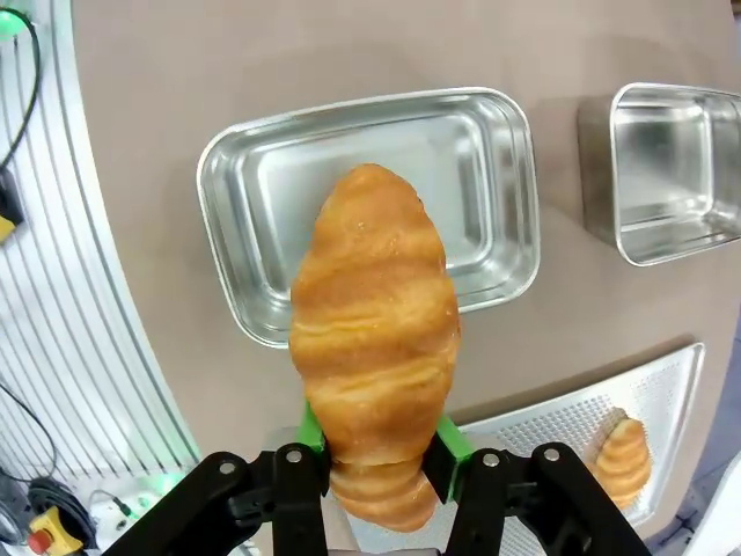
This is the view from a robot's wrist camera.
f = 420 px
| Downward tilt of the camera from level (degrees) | 71 |
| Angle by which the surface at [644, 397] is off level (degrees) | 1 |
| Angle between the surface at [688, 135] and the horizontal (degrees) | 2 |
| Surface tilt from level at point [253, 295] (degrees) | 81 |
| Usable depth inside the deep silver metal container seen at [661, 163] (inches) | 2.1 |
